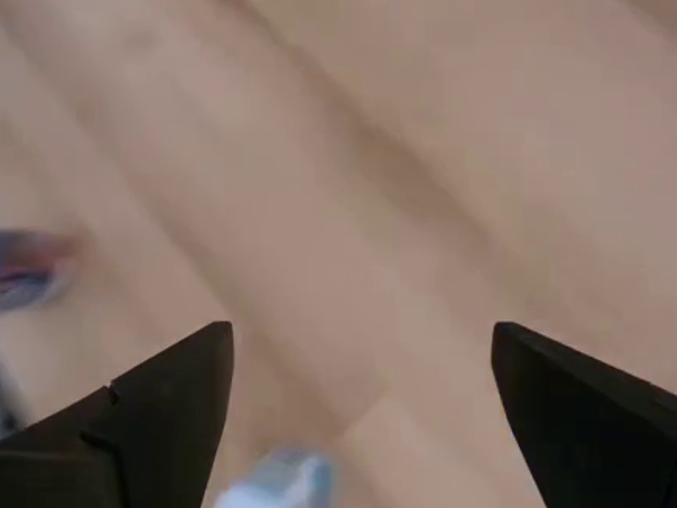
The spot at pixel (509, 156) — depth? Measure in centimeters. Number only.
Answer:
24.5
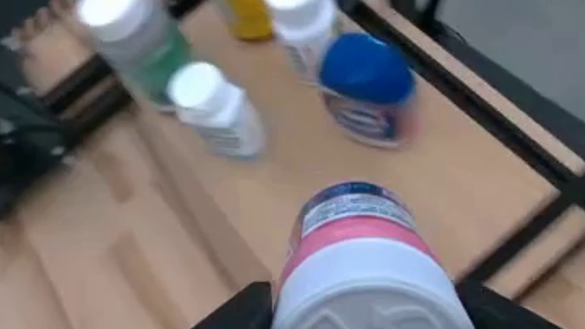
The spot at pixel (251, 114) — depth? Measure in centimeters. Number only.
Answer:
42.8
